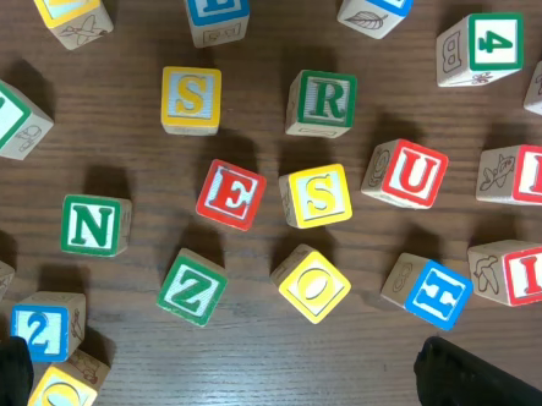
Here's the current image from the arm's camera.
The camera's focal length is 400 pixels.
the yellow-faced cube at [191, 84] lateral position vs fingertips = 15 mm left
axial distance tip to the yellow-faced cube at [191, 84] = 142 mm
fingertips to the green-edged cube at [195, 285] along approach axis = 102 mm
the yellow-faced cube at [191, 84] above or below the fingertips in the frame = above
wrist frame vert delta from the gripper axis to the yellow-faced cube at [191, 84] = 45 mm up
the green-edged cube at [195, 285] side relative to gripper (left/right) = left
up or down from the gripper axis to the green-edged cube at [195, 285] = down
